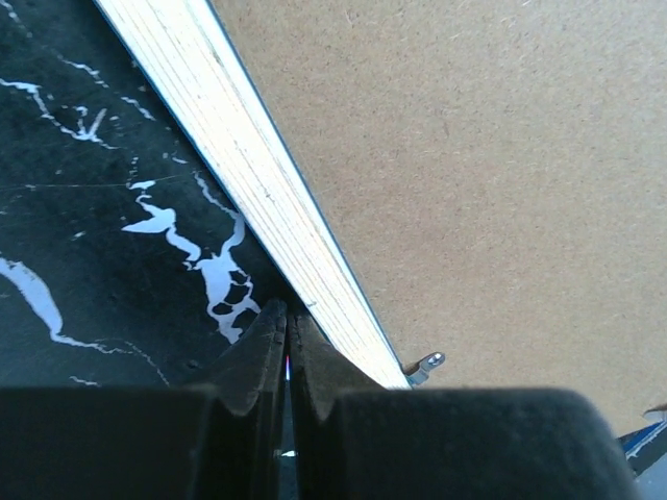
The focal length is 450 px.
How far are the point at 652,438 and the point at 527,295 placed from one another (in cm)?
25.5

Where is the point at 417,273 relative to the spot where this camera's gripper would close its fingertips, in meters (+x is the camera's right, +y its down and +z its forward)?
(0.045, -0.011, 0.015)

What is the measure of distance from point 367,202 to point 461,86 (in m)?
0.043

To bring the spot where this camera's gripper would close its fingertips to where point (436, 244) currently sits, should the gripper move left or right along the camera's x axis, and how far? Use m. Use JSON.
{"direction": "right", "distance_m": 0.051}

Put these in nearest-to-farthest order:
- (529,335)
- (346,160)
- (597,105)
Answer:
(346,160) < (597,105) < (529,335)

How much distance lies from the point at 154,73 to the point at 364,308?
98 mm

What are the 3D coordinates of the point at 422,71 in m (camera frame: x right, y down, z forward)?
(0.025, -0.050, 0.129)

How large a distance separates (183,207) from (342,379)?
6.6cm

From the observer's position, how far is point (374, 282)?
159 millimetres

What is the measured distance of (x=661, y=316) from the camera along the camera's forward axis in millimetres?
220

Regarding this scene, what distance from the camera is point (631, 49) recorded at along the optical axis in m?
0.148

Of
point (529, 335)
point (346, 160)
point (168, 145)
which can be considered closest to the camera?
point (168, 145)

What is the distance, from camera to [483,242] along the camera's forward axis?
0.166m

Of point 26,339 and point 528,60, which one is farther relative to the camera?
point 528,60

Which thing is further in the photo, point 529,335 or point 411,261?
point 529,335

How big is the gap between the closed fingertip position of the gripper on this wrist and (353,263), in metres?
0.027

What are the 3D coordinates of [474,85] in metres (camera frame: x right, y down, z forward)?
(0.041, -0.048, 0.137)

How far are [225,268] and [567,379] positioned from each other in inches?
6.87

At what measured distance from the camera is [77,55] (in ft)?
0.310

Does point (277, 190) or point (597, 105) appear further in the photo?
point (597, 105)

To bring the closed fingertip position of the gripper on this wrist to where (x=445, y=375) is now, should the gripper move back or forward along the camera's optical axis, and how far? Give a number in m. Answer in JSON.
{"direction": "forward", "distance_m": 0.047}

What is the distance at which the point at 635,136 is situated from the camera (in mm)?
164

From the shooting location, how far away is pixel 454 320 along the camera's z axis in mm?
181

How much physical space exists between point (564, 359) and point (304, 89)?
17.2 cm

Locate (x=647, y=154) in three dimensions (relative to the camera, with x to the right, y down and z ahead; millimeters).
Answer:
(112, -34, 170)

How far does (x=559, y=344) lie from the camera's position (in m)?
0.205

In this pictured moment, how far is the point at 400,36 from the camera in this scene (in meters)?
0.122
